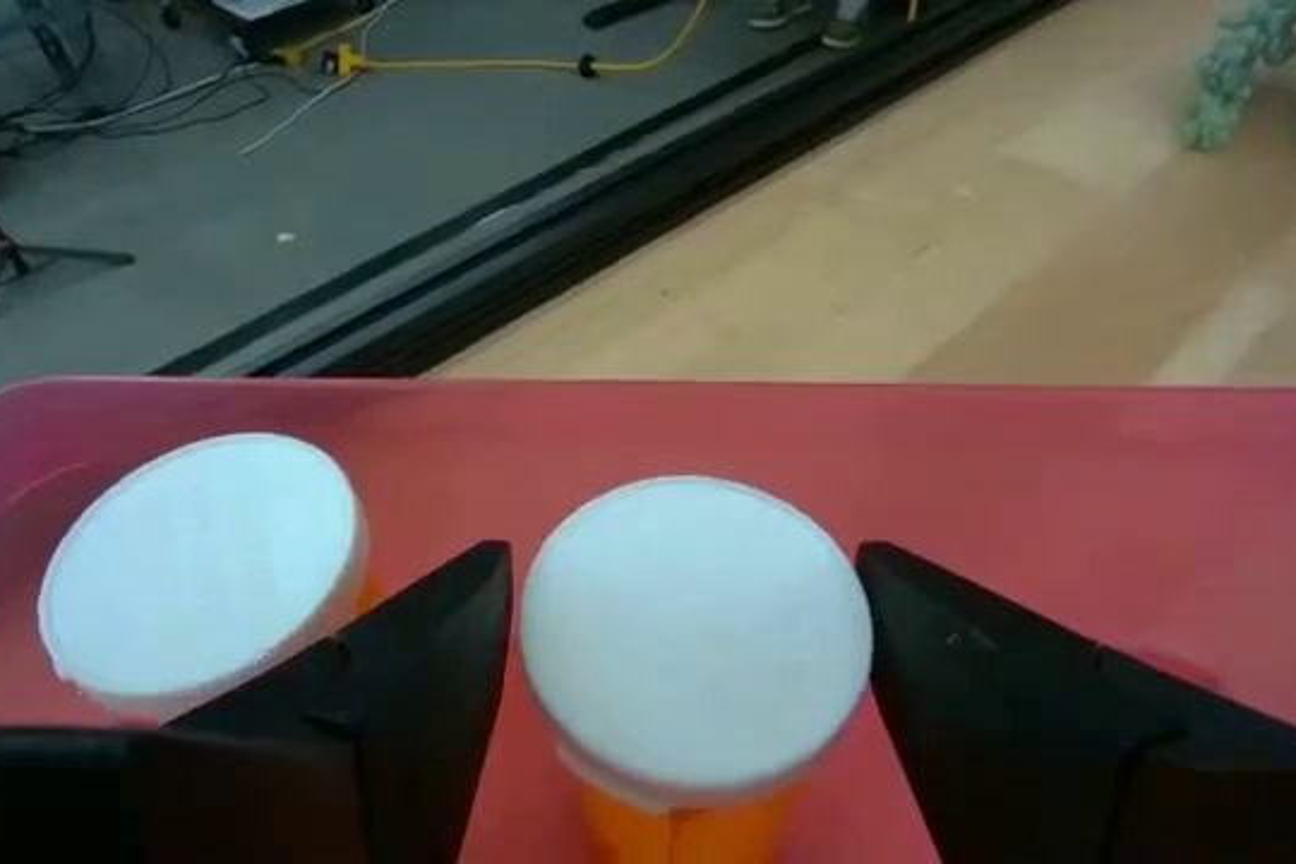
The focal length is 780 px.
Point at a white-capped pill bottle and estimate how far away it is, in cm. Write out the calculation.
Position in the image: (694, 646)
Endpoints: (524, 669), (870, 669)
Size in the image = 870 − 524 = 346 px
Real size ≈ 4.1 cm
Depth = focal length × real size ÷ size in the image = 780 × 4.1 ÷ 346 = 9.2 cm
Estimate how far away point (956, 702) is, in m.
0.078
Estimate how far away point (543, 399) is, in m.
0.135
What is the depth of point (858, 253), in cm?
25.8
